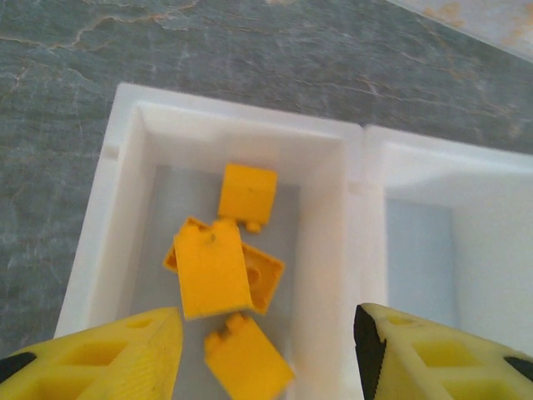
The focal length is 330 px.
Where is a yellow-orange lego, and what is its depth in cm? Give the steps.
Position in the image: (248, 187)
Edges: (243, 221), (252, 167)
Size in the image = sqrt((252 - 243)^2 + (221 - 167)^2) = 55 px
True size: about 3.4 cm
Distance from the camera = focal length * true size / size in the image = 330 * 3.4 / 55 = 20.4 cm
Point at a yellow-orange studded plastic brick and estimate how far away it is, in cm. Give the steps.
Position in the image: (246, 364)
Edges: (220, 382), (270, 343)
Size in the image = sqrt((270 - 220)^2 + (382 - 343)^2) = 63 px
True size: about 3.1 cm
Distance from the camera = focal length * true size / size in the image = 330 * 3.1 / 63 = 16.2 cm
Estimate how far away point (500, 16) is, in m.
0.314
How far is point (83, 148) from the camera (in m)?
0.217
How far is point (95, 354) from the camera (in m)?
0.073
